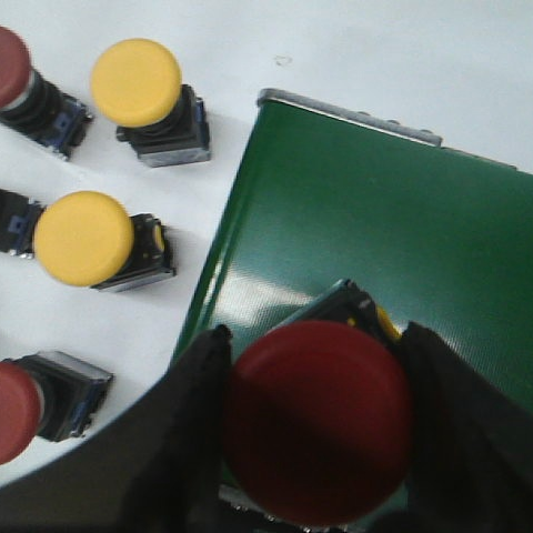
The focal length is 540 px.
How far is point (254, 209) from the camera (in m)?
0.225
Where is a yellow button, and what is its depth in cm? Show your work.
Position in the image: (136, 80)
Opposite edges: (91, 83), (180, 83)
Span in the image = 180 - 91 = 89 px
True span ≈ 3.7 cm
Depth = focal length * true span / span in the image = 540 * 3.7 / 89 = 22.4 cm
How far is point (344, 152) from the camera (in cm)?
22.7
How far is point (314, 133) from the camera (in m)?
0.228
